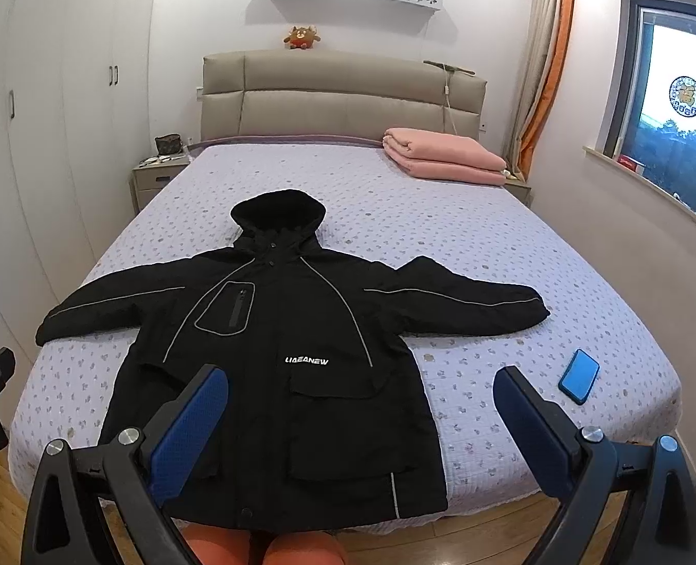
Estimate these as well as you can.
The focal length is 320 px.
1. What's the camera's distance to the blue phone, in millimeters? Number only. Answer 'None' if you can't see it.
564
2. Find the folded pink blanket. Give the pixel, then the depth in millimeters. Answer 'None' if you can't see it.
(442, 154), 1508 millimeters
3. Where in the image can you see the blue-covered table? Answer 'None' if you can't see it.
None
